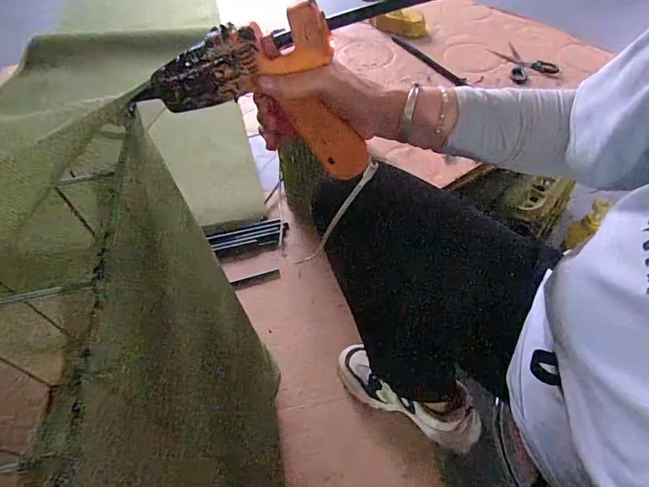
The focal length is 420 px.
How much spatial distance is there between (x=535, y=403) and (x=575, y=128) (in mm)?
253

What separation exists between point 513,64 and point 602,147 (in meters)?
0.56

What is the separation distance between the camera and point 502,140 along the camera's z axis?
1.271ft

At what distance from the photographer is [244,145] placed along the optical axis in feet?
3.59

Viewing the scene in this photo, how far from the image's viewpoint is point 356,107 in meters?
0.36

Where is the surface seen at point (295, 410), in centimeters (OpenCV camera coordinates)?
(-5.0, 29.2, 77.3)

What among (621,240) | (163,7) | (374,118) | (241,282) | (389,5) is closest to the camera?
(621,240)

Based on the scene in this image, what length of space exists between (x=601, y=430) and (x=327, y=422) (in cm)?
55.6

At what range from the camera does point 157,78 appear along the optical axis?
0.35 meters

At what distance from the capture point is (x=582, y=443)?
0.28 m

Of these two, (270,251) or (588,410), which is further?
(270,251)

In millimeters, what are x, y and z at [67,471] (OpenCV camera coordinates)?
(-357, 314, 634)

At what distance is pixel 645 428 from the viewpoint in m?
0.24

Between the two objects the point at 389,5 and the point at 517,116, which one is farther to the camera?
the point at 517,116

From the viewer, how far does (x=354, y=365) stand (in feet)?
2.46

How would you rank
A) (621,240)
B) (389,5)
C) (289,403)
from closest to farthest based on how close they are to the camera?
1. (621,240)
2. (389,5)
3. (289,403)

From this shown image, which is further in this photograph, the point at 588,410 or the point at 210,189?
the point at 210,189

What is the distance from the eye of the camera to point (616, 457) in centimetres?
25.2

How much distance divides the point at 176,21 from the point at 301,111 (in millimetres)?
1641

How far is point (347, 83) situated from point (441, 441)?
0.60 metres

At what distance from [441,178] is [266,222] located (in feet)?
1.68

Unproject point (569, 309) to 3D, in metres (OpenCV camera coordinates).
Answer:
(0.178, 0.047, 0.296)

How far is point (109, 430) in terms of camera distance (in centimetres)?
68.8
